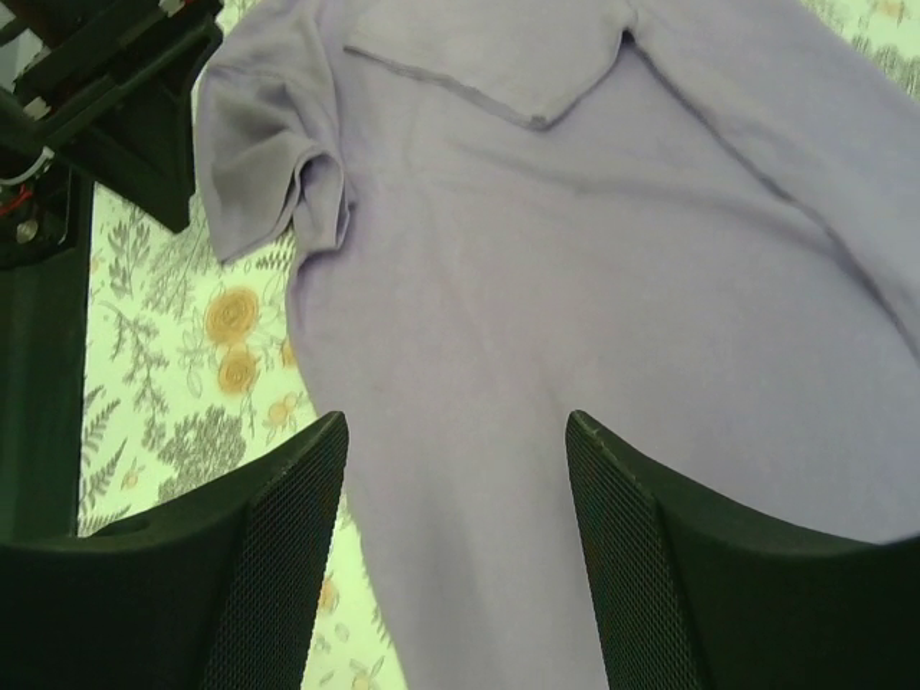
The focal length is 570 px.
Distance from the end of the fingers to the folded-in sleeve at <820, 122>, please. In mm, please. Leave out the unit.
297
What's the sideways correction so the jaws line up with the purple cloth at <666, 243>, in mm?
right: 113
Robot, how far forward along the tool axis is the purple cloth at <666, 243> from your fingertips, in mm? Leave out the unit.
161
